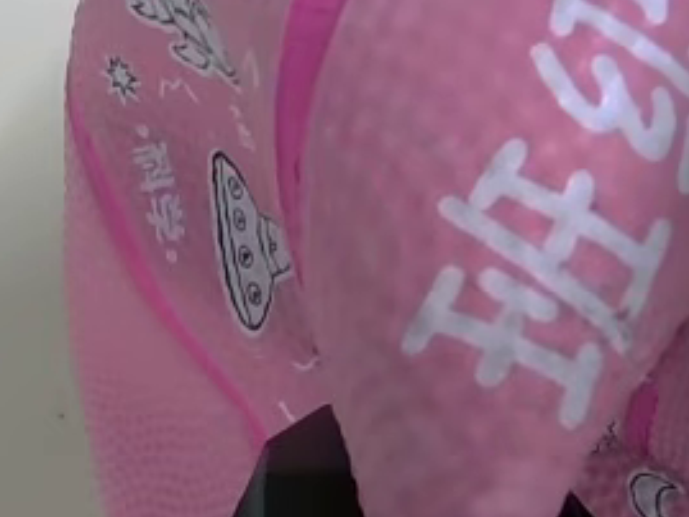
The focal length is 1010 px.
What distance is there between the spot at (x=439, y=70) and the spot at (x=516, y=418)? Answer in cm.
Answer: 2.2 centimeters.
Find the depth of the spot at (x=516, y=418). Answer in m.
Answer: 0.059 meters.
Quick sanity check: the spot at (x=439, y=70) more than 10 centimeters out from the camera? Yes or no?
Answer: No.
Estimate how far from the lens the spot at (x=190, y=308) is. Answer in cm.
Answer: 13.4 centimeters.
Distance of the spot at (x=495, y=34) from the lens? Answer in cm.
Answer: 6.4 centimeters.
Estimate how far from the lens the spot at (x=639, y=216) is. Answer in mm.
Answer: 63 millimeters.
